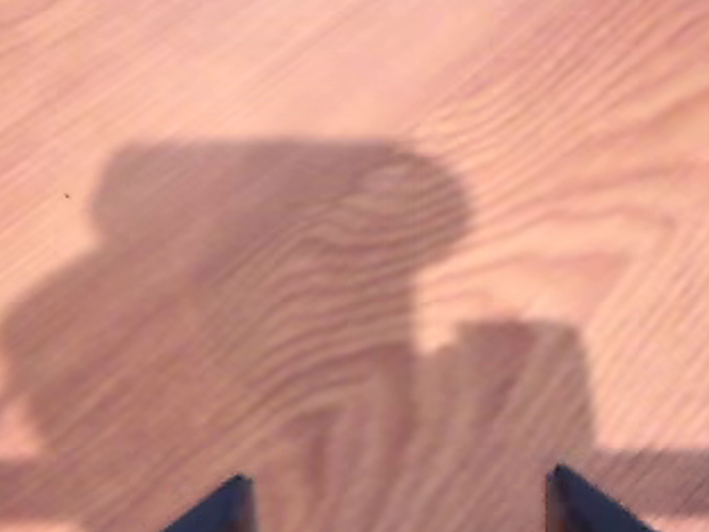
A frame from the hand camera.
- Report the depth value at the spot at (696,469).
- approximately 24.8 cm
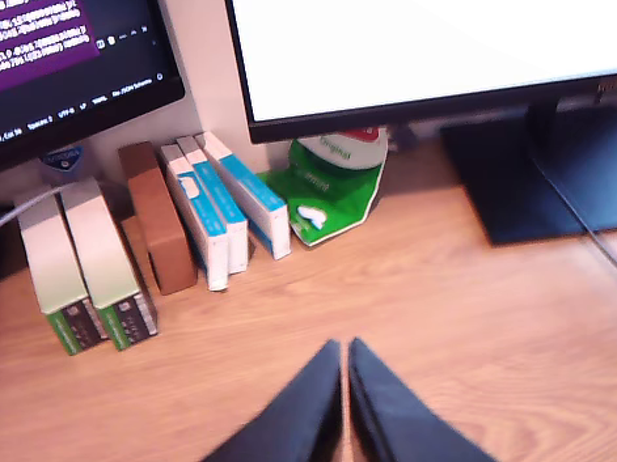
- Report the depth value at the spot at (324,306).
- approximately 47.0 cm
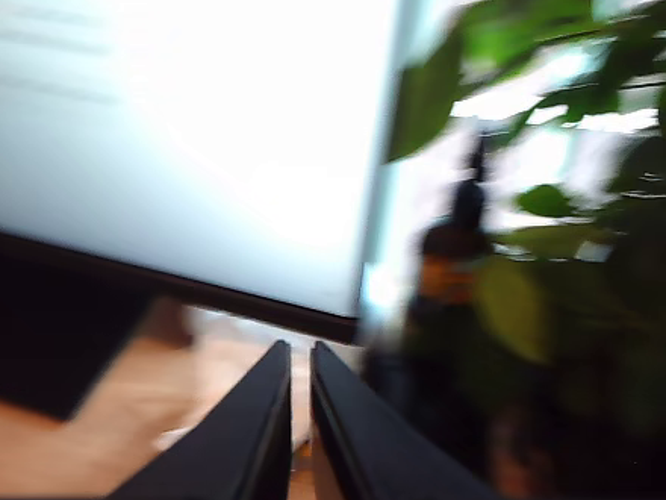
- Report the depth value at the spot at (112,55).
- approximately 33.6 cm
